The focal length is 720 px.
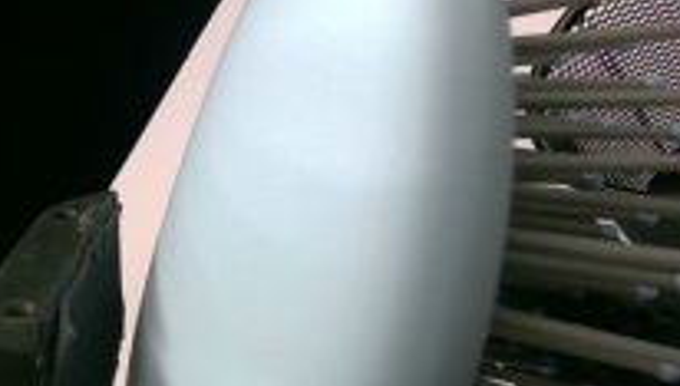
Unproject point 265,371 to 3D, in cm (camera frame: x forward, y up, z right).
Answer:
(6.3, -1.6, -0.7)

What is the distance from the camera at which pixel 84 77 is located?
1.22 m

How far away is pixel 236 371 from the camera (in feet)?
0.21

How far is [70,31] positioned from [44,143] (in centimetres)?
19.8

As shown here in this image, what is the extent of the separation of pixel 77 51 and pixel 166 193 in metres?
0.82

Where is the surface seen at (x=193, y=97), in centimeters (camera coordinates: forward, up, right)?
(53.0, 7.2, -11.1)

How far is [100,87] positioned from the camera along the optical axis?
1.25 m

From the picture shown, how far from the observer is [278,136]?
0.06 meters

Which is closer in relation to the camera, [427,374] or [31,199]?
[427,374]

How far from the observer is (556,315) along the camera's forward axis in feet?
0.25

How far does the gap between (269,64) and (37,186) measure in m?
1.23

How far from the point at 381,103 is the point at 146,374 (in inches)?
1.52

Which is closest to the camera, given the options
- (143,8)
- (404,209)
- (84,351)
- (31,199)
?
(404,209)

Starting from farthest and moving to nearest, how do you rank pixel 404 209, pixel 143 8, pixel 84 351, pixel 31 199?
1. pixel 143 8
2. pixel 31 199
3. pixel 84 351
4. pixel 404 209

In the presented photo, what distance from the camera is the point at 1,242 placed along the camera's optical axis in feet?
3.76

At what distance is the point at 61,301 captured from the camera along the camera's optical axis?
0.07 metres

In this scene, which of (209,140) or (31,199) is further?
(31,199)

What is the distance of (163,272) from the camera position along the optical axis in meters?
0.07

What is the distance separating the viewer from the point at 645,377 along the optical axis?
7.4 cm

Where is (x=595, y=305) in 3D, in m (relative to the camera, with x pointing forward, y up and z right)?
(0.076, -0.011, 0.025)

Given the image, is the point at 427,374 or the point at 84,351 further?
the point at 84,351

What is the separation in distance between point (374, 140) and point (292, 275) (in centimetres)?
1.3
